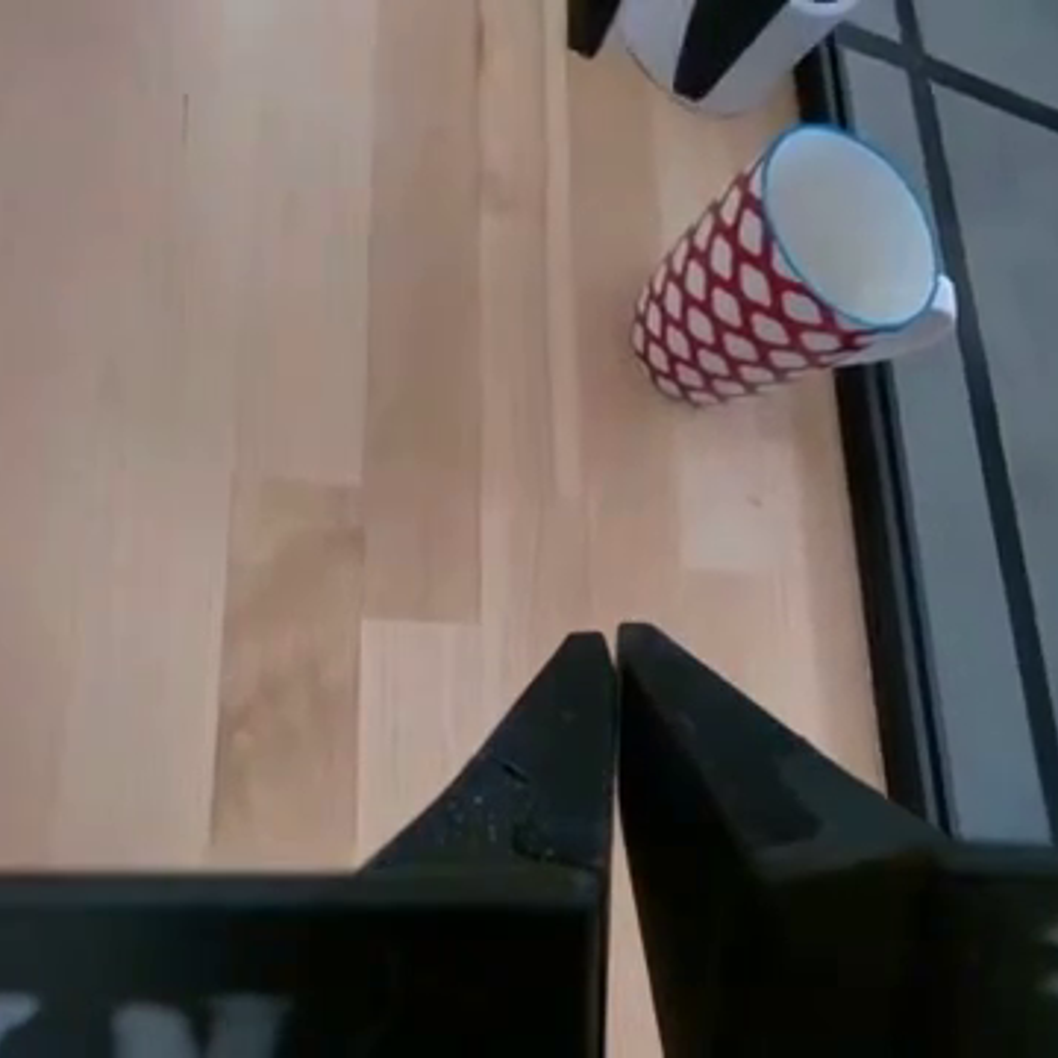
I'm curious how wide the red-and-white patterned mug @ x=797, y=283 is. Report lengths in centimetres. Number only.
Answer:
7.7
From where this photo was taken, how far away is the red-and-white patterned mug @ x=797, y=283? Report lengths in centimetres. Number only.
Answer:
32.9
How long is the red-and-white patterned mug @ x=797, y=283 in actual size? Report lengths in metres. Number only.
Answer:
0.113
